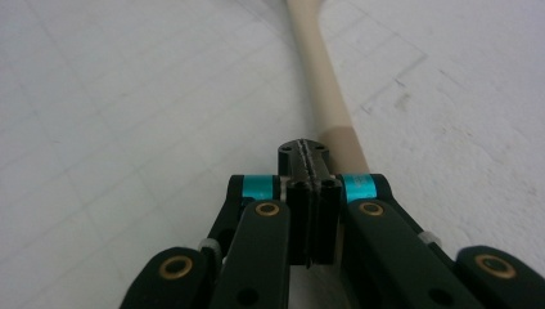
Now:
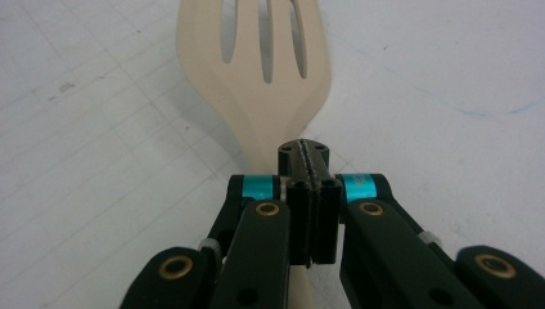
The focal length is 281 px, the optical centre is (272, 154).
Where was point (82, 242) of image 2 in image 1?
[149, 58]
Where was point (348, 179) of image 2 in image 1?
on the gripper
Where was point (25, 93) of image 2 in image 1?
out of view
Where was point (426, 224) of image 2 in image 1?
[429, 54]
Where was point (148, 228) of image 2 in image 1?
[204, 50]
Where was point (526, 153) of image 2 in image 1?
[515, 12]
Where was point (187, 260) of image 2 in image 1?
on the gripper
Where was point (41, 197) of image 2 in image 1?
[111, 30]
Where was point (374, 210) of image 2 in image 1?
on the gripper
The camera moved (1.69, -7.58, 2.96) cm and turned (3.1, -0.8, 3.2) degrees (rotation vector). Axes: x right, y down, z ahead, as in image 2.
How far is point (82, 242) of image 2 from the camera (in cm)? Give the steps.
In image 1: (149, 58)
Lens distortion: small
With the camera's turn undone = (149, 58) rotated by (-3.1, 0.8, -3.2) degrees = (151, 82)
Shift in y = 82 - 242 = -160 px
Pixels from centre = 82 - 154 = -72 px
Depth = (focal length * move down - pixels from centre * move ahead) / shift = (281 * (-7.58) - (-72) * 2.96) / (-160) = (-2129.98 - (-213.12)) / (-160) = -1916.86 / (-160) = 12.0 cm
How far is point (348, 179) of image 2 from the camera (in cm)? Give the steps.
In image 1: it moves with the camera, so can't triangulate
Depth by eye ~ 7.6 cm
